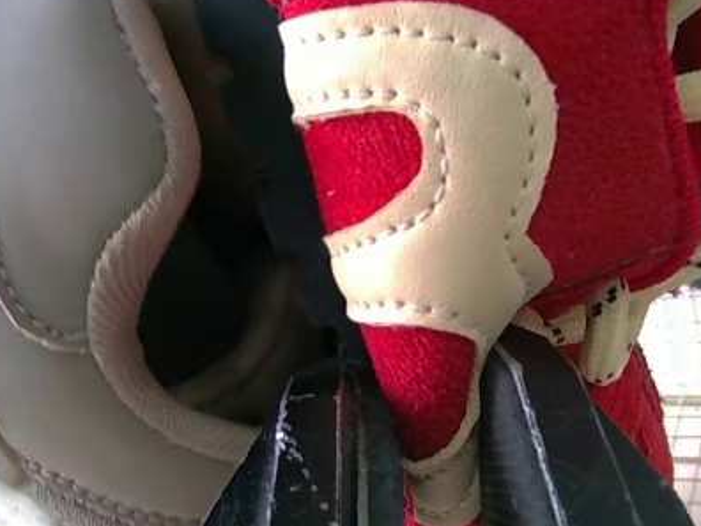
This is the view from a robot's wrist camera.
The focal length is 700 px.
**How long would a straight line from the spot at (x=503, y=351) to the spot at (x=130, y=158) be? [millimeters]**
~49 mm

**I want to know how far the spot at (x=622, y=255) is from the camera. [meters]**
~0.081 m

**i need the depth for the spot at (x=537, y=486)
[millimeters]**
~63 mm

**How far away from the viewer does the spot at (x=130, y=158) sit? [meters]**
~0.084 m

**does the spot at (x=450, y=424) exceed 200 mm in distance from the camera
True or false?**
false

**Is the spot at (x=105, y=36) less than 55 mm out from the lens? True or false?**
false

